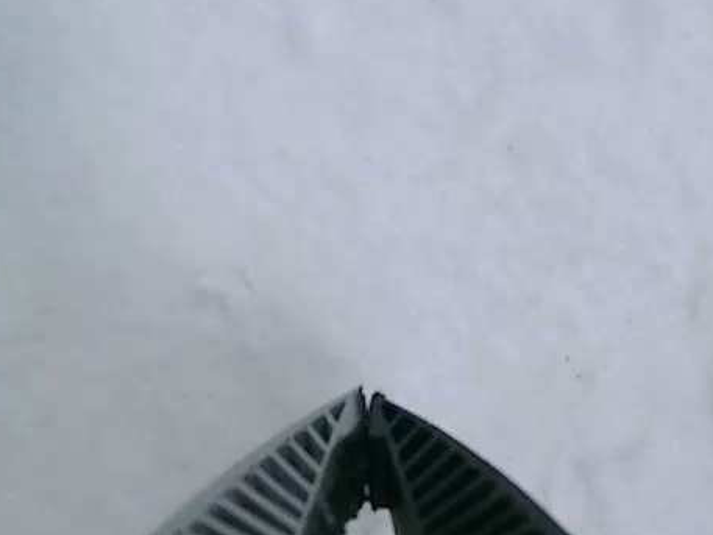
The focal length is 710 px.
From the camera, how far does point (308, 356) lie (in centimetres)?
13.3

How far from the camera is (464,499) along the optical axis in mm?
100

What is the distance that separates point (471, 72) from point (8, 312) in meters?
0.099

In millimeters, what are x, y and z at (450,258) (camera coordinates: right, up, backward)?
(17, 2, -128)

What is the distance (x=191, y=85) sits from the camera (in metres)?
0.134

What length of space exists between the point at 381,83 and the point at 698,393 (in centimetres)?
7.9

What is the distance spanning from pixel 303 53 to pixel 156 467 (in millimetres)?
83

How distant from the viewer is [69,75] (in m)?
0.137

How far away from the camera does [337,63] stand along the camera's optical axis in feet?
0.426

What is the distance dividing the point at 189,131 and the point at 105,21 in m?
0.026

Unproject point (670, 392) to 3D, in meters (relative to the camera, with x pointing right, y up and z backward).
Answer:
(0.056, -0.022, -0.124)

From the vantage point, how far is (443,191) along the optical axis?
12.8cm

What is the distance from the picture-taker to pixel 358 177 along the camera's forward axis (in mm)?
130

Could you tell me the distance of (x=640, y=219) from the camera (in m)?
0.123

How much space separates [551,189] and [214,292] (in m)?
0.065

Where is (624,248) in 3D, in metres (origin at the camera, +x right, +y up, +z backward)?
(0.047, 0.003, -0.124)

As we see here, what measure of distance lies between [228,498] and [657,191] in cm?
8.7

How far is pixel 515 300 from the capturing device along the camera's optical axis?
0.127 metres
